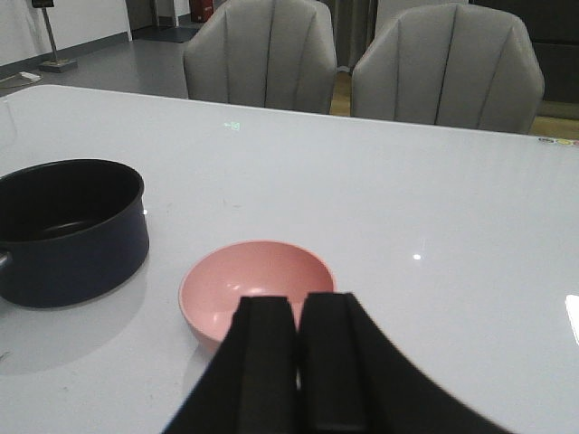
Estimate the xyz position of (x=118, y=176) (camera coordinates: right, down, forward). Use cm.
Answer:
(-19.7, -3.5, 52.3)

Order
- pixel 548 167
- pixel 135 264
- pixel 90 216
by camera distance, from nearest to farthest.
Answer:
pixel 135 264, pixel 90 216, pixel 548 167

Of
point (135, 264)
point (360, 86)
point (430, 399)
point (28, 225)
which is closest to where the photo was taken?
point (430, 399)

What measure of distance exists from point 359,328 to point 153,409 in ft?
1.001

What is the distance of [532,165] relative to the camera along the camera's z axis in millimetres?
747

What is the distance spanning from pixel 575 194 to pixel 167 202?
1.948 ft

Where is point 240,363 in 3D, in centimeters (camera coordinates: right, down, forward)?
(-0.9, 3.1, 8.8)

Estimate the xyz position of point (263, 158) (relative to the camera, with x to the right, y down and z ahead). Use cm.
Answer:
(-3.8, -8.0, 74.7)

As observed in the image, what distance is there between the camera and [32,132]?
0.818 meters

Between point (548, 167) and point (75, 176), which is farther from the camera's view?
point (548, 167)

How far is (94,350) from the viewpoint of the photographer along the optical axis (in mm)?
395

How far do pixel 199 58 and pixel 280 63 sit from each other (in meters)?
0.249

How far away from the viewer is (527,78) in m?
1.107

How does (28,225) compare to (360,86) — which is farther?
(360,86)

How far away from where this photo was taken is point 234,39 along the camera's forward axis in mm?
1392

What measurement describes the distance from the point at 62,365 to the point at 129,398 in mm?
72

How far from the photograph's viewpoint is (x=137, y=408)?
348 mm

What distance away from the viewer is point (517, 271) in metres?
0.507

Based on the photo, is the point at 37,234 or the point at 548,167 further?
the point at 548,167

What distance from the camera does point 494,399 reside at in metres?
0.365

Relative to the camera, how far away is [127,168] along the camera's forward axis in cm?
51.0

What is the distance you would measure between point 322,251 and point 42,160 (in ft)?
1.610

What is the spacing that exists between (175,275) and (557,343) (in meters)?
0.382
